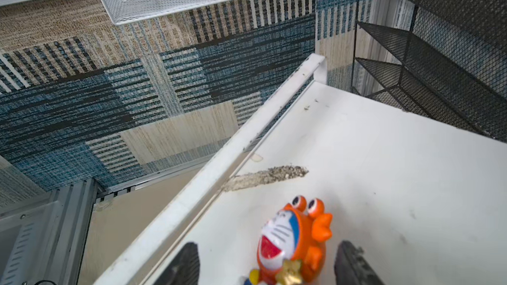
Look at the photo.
<question>Lateral alignment with the top board at x=436, y=205: which direction should the gripper move?</question>
<answer>Right.</answer>
<question>From the camera's view, to reach the top board at x=436, y=205, which way must the orange-hooded figurine at x=285, y=255 travel horizontally?</question>
<answer>Right.</answer>
